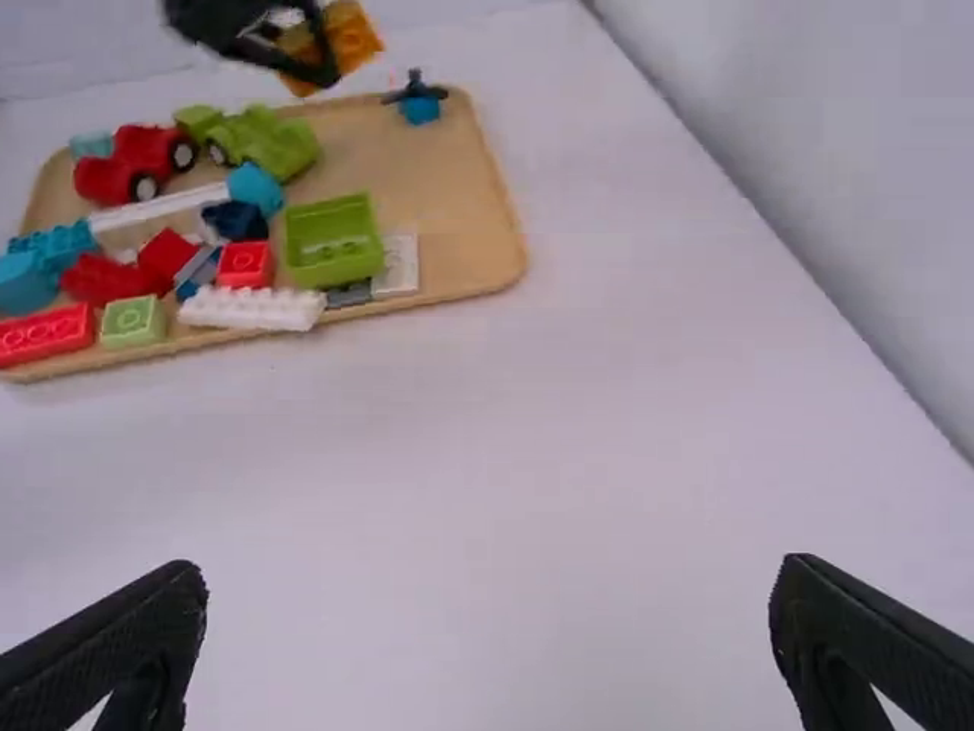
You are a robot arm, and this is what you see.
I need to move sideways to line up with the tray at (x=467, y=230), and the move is 0.7 inches to the left.
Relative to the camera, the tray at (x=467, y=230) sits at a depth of 18.1 inches.
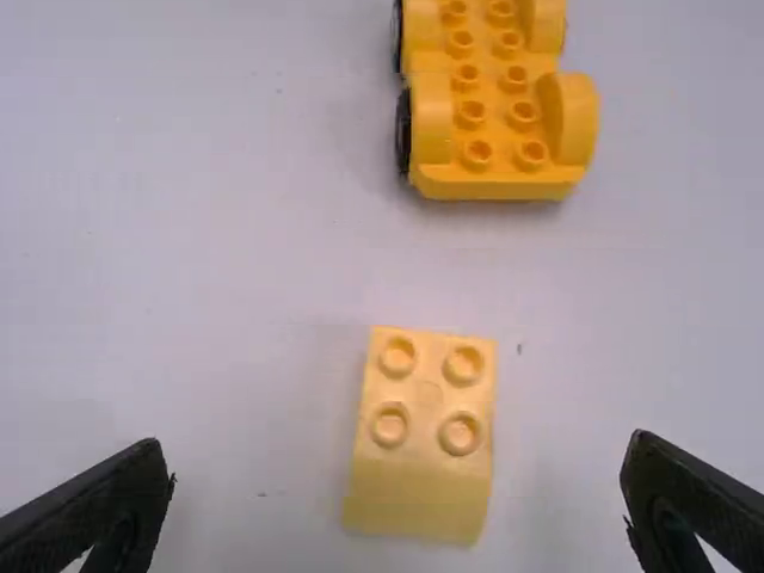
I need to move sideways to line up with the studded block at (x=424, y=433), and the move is 0.3 inches to the right.
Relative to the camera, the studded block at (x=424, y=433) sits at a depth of 4.3 inches.
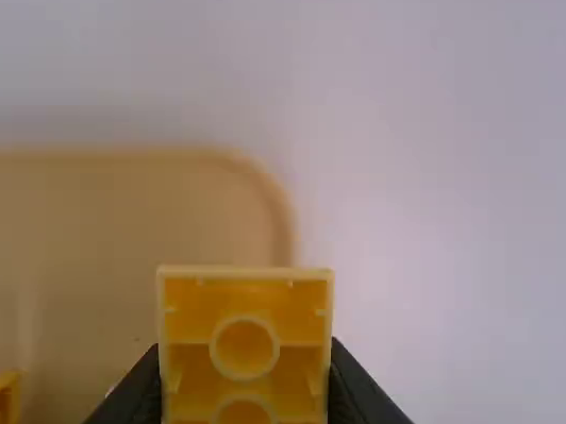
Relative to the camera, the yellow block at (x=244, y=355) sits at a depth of 3.2 inches.
